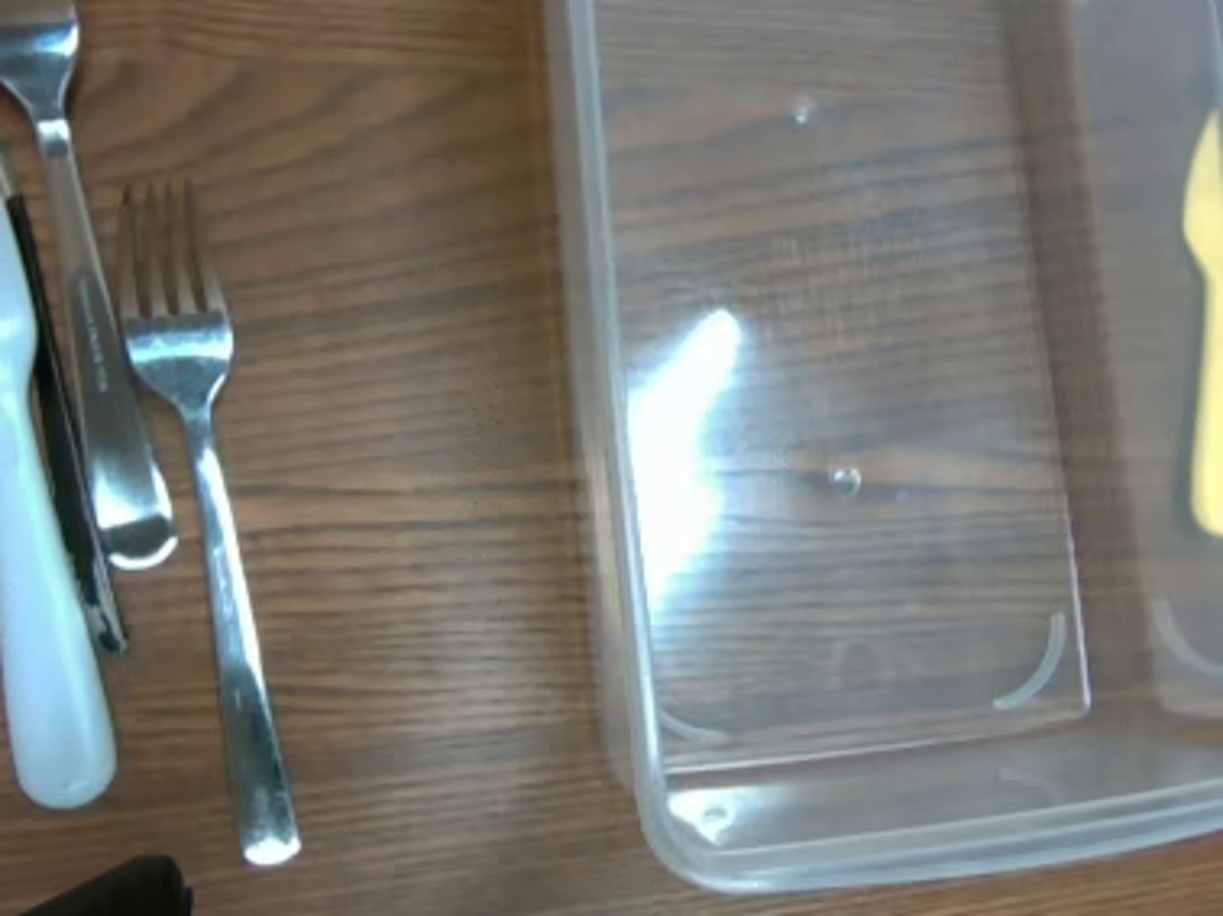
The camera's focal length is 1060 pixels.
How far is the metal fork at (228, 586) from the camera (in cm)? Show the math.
Actual span ≈ 18.1 cm
Opposite edges: (150, 191), (283, 857)
Apparent span = sqrt((283 - 150)^2 + (857 - 191)^2) = 679 px
Distance from the camera = focal length * actual span / apparent span = 1060 * 18.1 / 679 = 28.3 cm
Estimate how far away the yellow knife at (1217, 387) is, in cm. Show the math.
Actual span ≈ 12.2 cm
Opposite edges: (1211, 114), (1221, 535)
Apparent span = sqrt((1221 - 1211)^2 + (535 - 114)^2) = 421 px
Distance from the camera = focal length * actual span / apparent span = 1060 * 12.2 / 421 = 30.7 cm
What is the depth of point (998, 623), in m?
0.337
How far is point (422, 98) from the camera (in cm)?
30.6
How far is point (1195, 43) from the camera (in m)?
0.293
